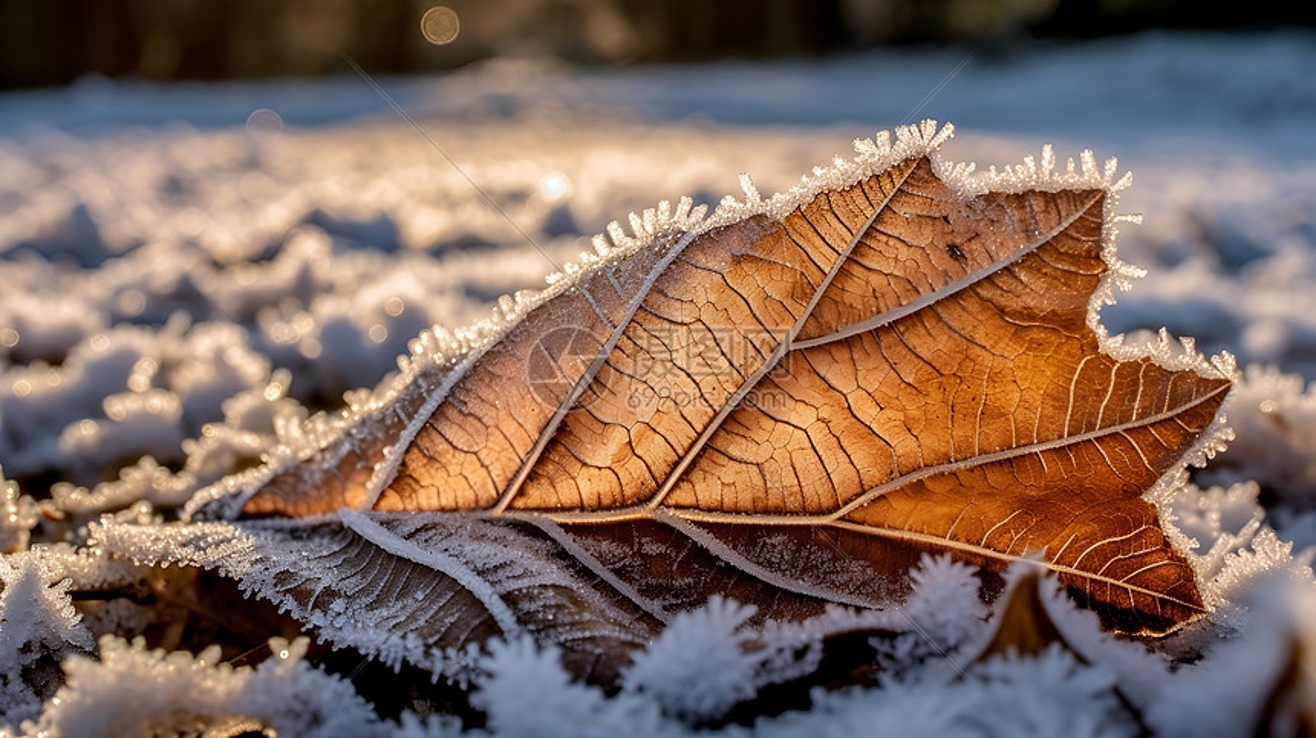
**Question:** What's the end-to-end length of the frost-covered leaf at (755, 429)?
**Answer:** Estimated 9.5 cm.

**Question:** What is the distance between the camera and the frost-covered leaf at (755, 429)?
**Answer:** Approximately 10.2 cm.

